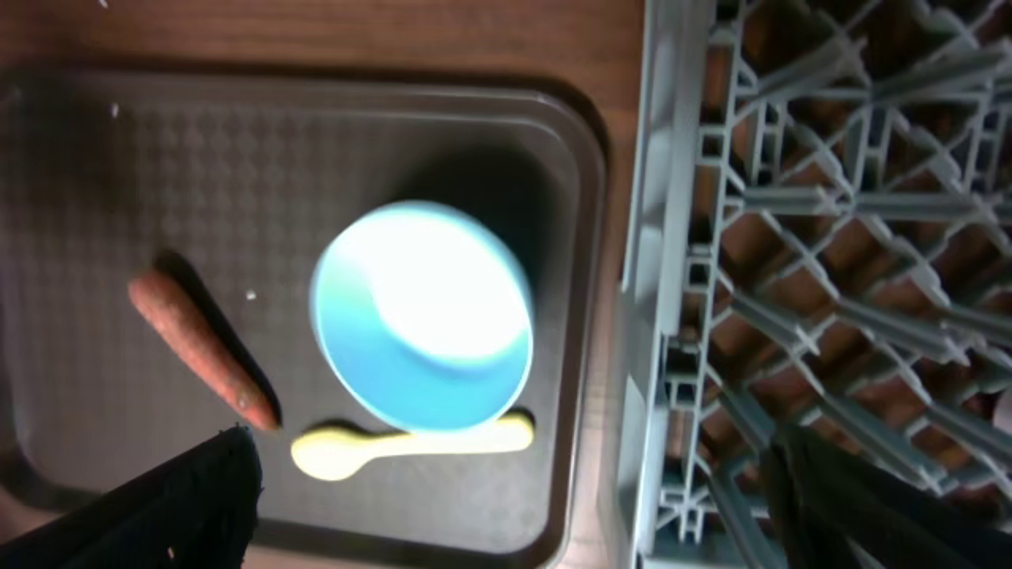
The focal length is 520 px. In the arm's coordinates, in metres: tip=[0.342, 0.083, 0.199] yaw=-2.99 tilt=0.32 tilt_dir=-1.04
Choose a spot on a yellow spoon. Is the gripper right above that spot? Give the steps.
Yellow spoon: pixel (332, 451)
Where the gripper would land: (546, 294)
Gap right in the picture ≈ -0.134 m
Gap up in the picture ≈ -0.105 m
Picture right, in the arm's axes = (cos(yaw), sin(yaw)) = (cos(-2.99), sin(-2.99)) = (-0.989, -0.151)
Picture up, in the arm's axes = (-sin(yaw), cos(yaw)) = (0.151, -0.989)
Move = gap right * picture right + gap up * picture up = -0.134 * (-0.989, -0.151) + (-0.105) * (0.151, -0.989) = (0.117, 0.124) m
New position = tip + move = (0.342, 0.083) + (0.117, 0.124) = (0.459, 0.207) m
Length of the move = sqrt(0.117^2 + 0.124^2) = 0.170 m
Lined up (within 0.02 m)? 0.170 >= 0.02, so no
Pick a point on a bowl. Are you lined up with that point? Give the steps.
Bowl: pixel (419, 293)
Where the gripper would land: (546, 294)
Gap right in the picture ≈ -0.073 m
Gap up in the picture ≈ 0.001 m
Picture right, in the arm's axes = (cos(yaw), sin(yaw)) = (cos(-2.99), sin(-2.99)) = (-0.989, -0.151)
Picture up, in the arm's axes = (-sin(yaw), cos(yaw)) = (0.151, -0.989)
Move = gap right * picture right + gap up * picture up = -0.073 * (-0.989, -0.151) + 0.001 * (0.151, -0.989) = (0.072, 0.010) m
New position = tip + move = (0.342, 0.083) + (0.072, 0.010) = (0.414, 0.093) m
Length of the move = sqrt(0.072^2 + 0.010^2) = 0.073 m
Lined up (within 0.02 m)? 0.073 >= 0.02, so no
